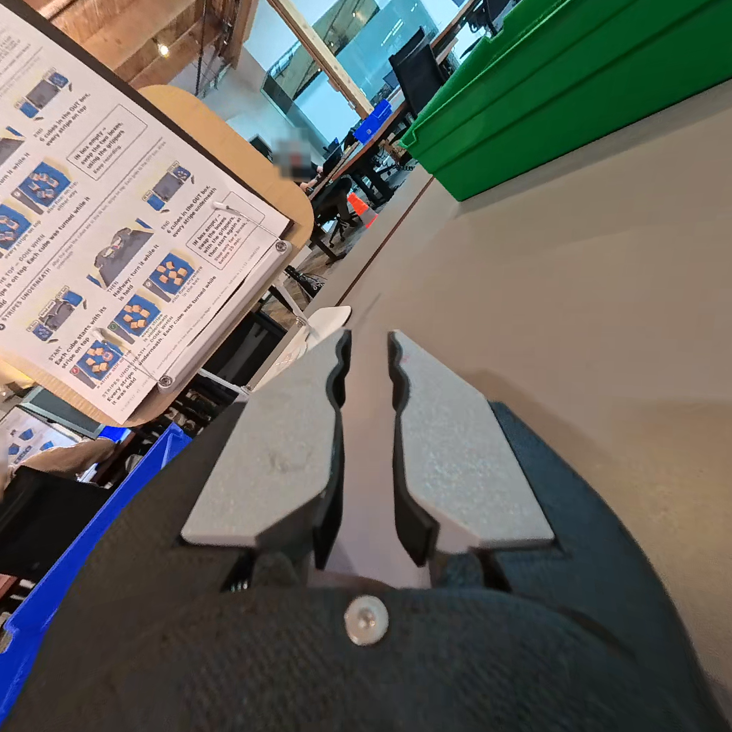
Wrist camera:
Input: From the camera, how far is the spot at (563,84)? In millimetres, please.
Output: The spot at (563,84) sits about 282 millimetres away.
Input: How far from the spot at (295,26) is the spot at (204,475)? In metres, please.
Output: Best guess: 6.835 metres.
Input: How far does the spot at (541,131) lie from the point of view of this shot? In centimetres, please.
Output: I'd say 32.5 centimetres.
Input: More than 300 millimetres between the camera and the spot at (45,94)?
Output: yes
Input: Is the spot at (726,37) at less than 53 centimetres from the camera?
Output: yes
